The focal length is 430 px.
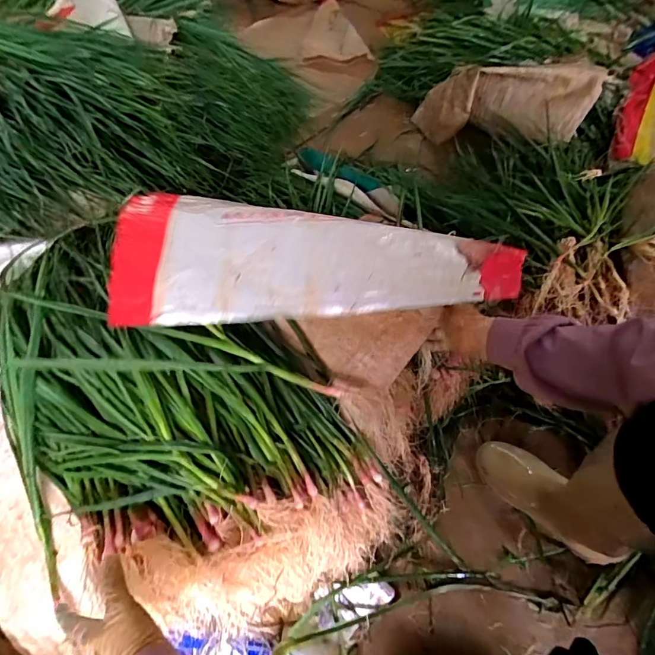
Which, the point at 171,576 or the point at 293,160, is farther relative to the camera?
the point at 293,160

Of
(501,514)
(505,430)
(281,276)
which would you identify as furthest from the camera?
(505,430)

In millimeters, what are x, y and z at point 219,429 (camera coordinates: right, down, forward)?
(-142, 135, 566)

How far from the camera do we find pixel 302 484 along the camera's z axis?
0.56m

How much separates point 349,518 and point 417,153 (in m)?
1.04

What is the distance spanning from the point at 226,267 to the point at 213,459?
26.7 centimetres

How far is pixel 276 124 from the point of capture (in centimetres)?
115.2

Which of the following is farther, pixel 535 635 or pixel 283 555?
pixel 535 635

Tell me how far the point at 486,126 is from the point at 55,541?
1332 mm

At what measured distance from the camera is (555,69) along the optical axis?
1.09m

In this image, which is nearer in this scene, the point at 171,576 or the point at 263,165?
the point at 171,576

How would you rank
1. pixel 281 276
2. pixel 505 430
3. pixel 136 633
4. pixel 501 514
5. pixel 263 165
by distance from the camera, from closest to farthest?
pixel 136 633
pixel 281 276
pixel 501 514
pixel 505 430
pixel 263 165

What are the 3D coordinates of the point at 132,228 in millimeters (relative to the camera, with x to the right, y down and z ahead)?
(-313, -159, 684)

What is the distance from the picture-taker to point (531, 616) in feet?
2.06

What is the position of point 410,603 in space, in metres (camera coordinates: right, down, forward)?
(0.121, 0.405, 0.628)

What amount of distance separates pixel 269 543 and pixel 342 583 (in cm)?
16.1

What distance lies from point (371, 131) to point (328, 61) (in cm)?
42.2

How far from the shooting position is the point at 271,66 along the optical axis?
1375 mm

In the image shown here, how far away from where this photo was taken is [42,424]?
56.6cm

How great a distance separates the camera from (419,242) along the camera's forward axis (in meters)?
0.61

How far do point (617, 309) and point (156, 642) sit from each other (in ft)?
2.45

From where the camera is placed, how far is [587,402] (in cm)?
49.3

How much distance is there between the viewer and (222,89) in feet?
3.52
